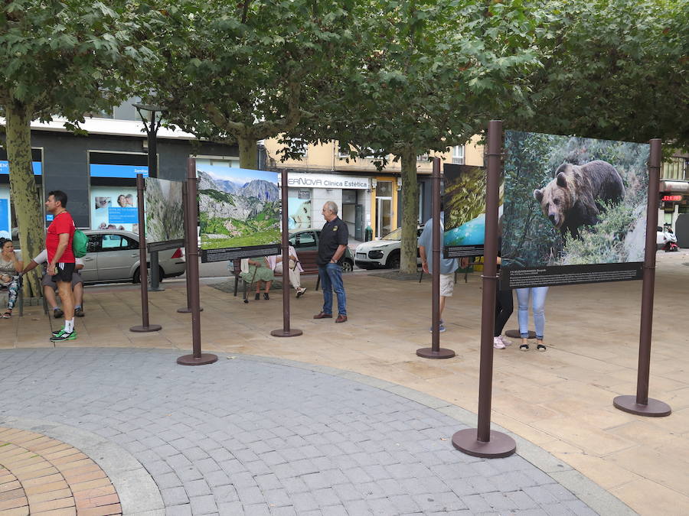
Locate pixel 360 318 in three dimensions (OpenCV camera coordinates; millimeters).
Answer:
(249, 916, 8891)

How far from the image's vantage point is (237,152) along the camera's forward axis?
27.4 metres

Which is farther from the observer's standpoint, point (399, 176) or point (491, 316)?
point (399, 176)

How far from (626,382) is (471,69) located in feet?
18.3

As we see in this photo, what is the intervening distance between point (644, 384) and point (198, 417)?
3.52m

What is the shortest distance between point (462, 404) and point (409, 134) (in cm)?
770

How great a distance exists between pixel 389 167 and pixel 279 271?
23.6m

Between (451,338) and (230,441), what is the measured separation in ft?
13.4

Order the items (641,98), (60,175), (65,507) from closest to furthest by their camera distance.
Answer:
(65,507) < (641,98) < (60,175)

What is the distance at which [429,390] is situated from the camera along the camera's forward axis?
519 cm

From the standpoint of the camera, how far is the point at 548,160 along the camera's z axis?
161 inches

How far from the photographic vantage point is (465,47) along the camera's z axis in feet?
28.3

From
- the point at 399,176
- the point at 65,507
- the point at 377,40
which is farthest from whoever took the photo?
the point at 399,176

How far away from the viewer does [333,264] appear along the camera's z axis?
8.48 meters

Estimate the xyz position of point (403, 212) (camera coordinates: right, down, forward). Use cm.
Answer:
(153, -118, 1509)

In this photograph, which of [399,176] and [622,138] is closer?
[622,138]

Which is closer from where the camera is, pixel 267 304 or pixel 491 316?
pixel 491 316

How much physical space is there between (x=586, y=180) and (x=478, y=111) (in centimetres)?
822

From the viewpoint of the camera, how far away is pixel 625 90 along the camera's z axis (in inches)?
505

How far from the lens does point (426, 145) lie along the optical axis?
1199 cm

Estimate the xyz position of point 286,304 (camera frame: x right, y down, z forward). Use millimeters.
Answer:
(-731, 591, 7426)

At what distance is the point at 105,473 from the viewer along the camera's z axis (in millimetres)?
3488

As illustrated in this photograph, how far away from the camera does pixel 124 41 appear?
7.29 m
